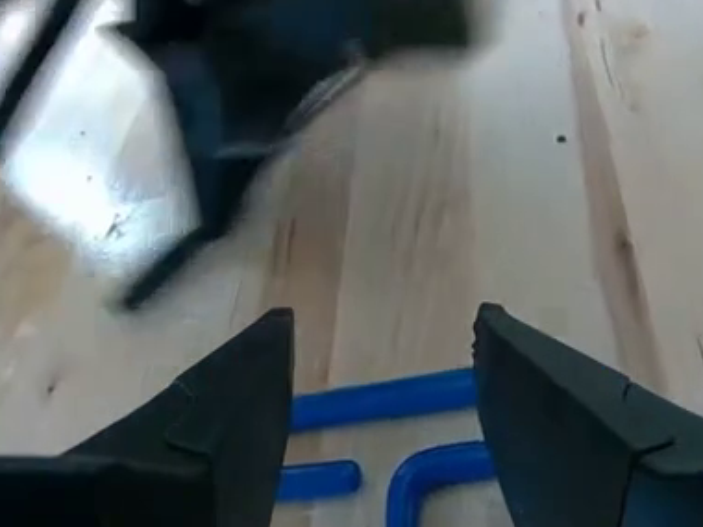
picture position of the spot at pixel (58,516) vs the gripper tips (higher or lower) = lower
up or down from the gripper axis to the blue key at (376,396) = down
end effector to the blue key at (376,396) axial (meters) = 0.040
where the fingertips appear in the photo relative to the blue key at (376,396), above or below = above
